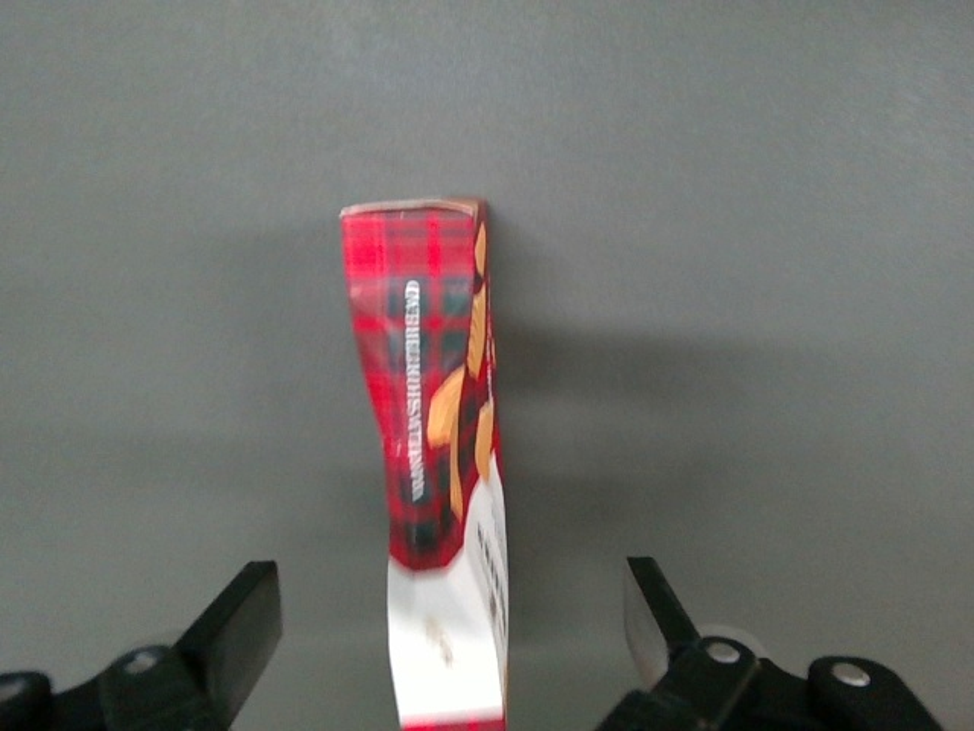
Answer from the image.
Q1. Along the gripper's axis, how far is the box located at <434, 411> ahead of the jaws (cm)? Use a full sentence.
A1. Measured along the approach axis, the fingertips are short of the box located at <434, 411> by 2.9 cm.

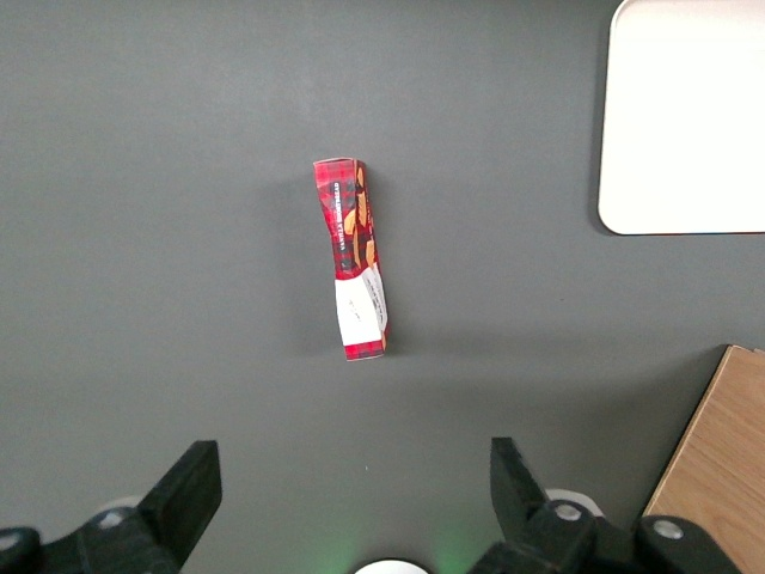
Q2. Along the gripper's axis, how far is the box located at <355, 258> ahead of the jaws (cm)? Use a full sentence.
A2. Measured along the approach axis, the fingertips are short of the box located at <355, 258> by 33.6 cm.

